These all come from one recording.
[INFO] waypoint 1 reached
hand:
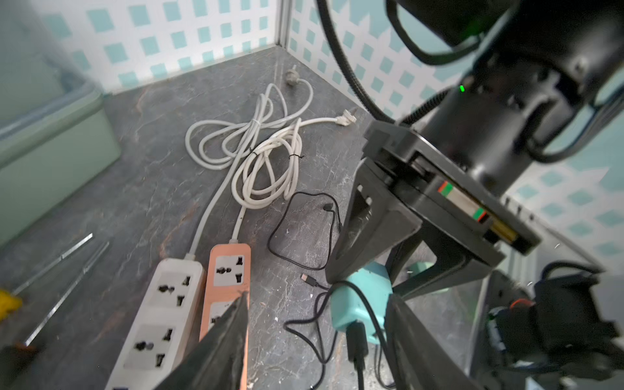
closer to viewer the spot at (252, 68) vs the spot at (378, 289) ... The spot at (378, 289).
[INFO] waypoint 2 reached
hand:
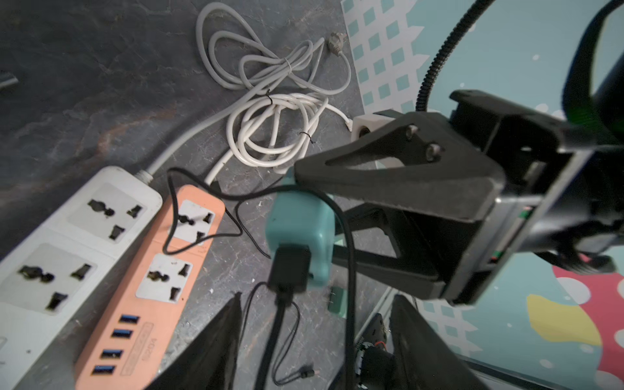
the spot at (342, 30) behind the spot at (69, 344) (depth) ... 37.2 cm.
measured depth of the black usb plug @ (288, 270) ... 7.8 cm.
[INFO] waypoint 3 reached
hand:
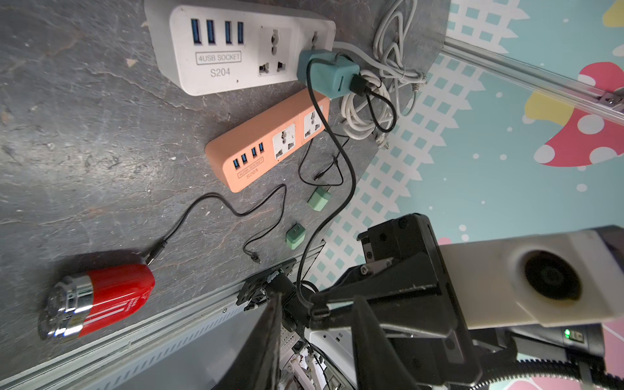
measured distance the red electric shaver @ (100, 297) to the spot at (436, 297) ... 25.7 cm.
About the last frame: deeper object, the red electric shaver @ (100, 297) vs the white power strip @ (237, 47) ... The red electric shaver.
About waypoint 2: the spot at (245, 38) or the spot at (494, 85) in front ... The spot at (245, 38).
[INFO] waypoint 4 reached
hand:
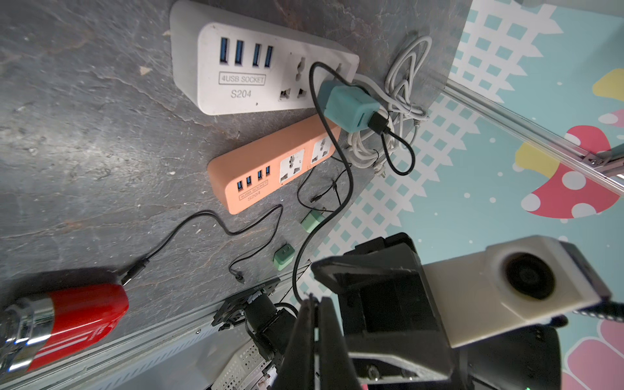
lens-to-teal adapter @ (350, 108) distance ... 18.3 cm.
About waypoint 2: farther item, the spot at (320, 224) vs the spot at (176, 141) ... The spot at (176, 141).
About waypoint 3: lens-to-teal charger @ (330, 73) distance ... 18.9 cm.
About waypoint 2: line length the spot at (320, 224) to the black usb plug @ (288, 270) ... 2.0 cm.
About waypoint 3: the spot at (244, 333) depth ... 65.6 cm.
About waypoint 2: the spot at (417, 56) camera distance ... 52.1 cm.
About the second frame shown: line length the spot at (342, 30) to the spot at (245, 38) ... 33.1 cm.
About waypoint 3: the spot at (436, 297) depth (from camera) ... 13.6 cm.
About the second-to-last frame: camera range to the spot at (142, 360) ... 32.6 cm.
